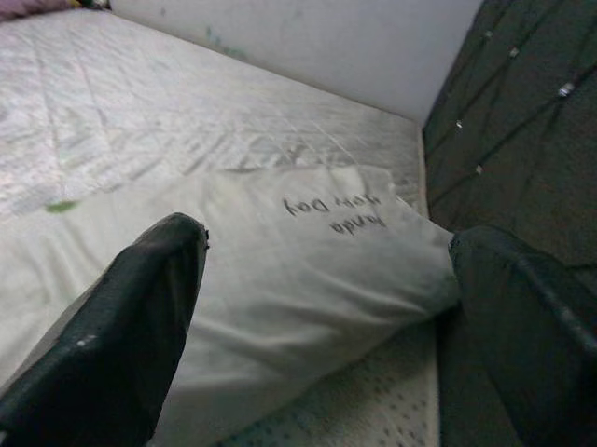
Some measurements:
Check whether the distance from the camera to the point at <354, 176> is below 28 cm.
A) No
B) Yes
A
If I'm looking through this camera, how far away is the point at <119, 107>?
A) 90.4 cm
B) 48.2 cm
A
Tell me whether the point at <269, 196> is closer to the camera than the point at <350, 143>.
A) No
B) Yes
B
Find the depth of the point at <462, 55>.
A) 113.1 cm
B) 40.2 cm
C) 67.4 cm
D) 189.7 cm
A
Tell me if the point at <262, 196> is beyond 30 cm from the camera.
A) Yes
B) No
A
Distance between the point at <119, 107> and the point at <350, 143> please
A) 30.1 cm
B) 59.9 cm
B
